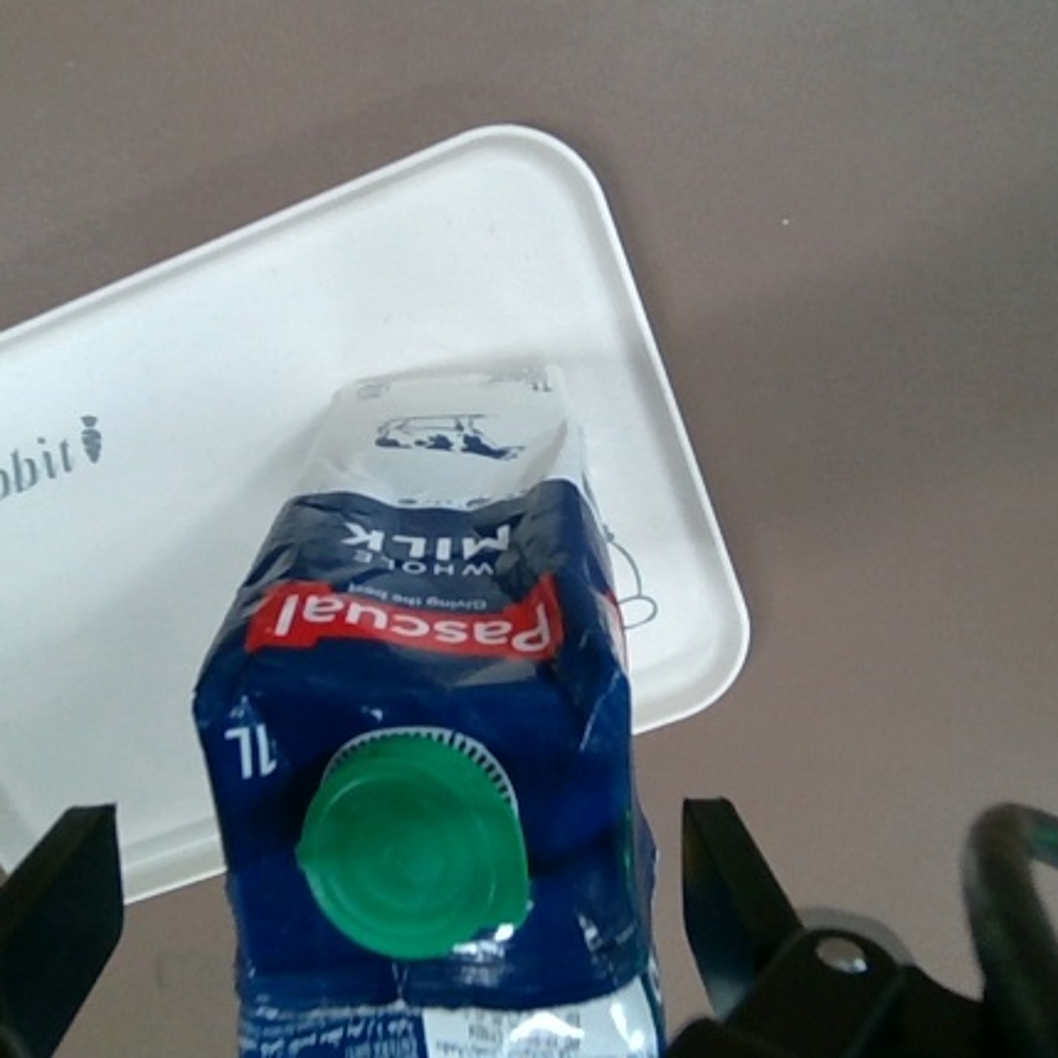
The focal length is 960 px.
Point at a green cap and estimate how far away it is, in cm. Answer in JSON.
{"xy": [410, 849], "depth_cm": 13.7}
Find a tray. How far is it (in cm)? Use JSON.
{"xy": [40, 590], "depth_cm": 34.6}
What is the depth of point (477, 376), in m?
0.311
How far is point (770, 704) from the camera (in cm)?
35.9
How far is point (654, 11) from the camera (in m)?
0.294
